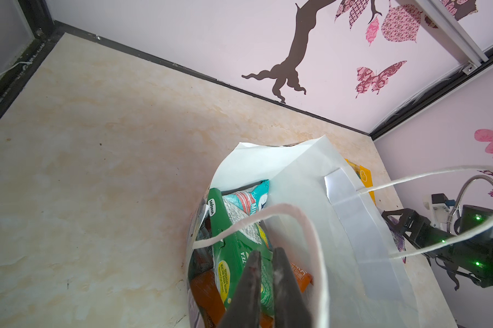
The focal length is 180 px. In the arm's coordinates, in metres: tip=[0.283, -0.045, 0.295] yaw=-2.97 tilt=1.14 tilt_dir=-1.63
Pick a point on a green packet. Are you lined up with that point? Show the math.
Green packet: at (232, 249)
Spot straight below the gripper: (188, 287)
Offset right in the picture ≈ 0.014 m
Offset up in the picture ≈ 0.024 m
Picture right, in the arm's axes = (cos(yaw), sin(yaw)) = (cos(-2.97), sin(-2.97)) = (-0.985, -0.171)
Picture up, in the arm's axes = (-sin(yaw), cos(yaw)) = (0.171, -0.985)
Move = offset right * picture right + offset up * picture up = 0.014 * (-0.985, -0.171) + 0.024 * (0.171, -0.985) = (-0.010, -0.026) m
Target = tip + move = (0.283, -0.045) + (-0.010, -0.026) = (0.273, -0.071) m
Distance to move = sqrt((-0.010)^2 + (-0.026)^2) = 0.028 m
Lined up (within 0.02 m)? 0.028 >= 0.02, so no
